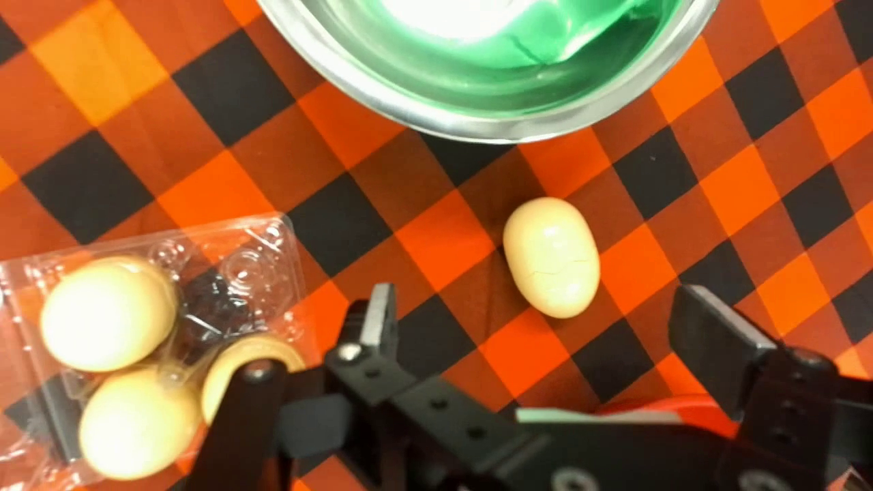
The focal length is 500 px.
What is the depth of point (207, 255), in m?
0.24
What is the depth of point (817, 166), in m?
0.31
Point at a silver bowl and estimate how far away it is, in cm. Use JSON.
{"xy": [477, 130], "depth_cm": 18.9}
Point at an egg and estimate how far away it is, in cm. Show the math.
Location: (552, 258)
Opposite edges: (532, 200), (574, 317)
Size in pixels = sqrt((574 - 532)^2 + (317 - 200)^2) = 124 px
True size ≈ 6.1 cm
Distance from the camera = focal length * true size / size in pixels = 500 * 6.1 / 124 = 24.6 cm
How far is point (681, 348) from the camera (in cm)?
15.5
